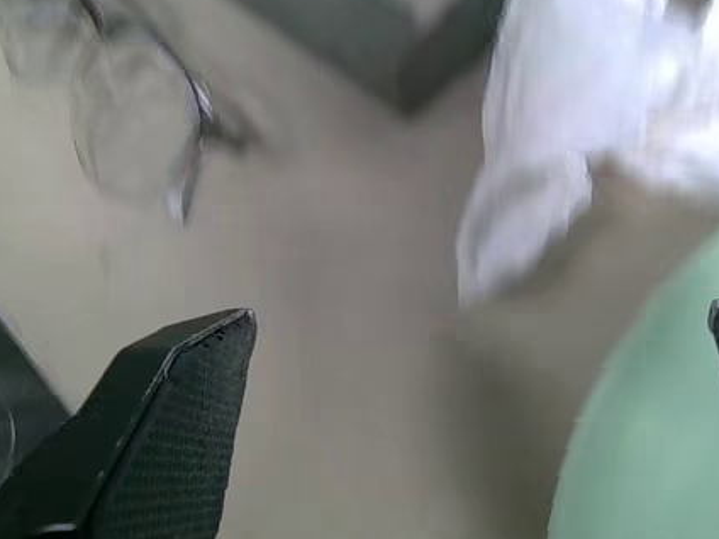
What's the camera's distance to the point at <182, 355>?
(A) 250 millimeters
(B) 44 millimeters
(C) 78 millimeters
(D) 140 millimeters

(C) 78 millimeters

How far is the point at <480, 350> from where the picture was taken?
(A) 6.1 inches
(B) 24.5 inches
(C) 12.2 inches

(A) 6.1 inches

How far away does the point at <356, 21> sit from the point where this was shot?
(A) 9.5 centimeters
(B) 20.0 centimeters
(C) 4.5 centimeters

(B) 20.0 centimeters

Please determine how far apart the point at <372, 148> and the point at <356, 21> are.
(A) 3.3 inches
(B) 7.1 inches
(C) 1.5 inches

(C) 1.5 inches

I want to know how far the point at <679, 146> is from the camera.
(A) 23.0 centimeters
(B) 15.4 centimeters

(B) 15.4 centimeters

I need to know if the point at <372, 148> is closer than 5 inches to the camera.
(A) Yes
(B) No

(B) No

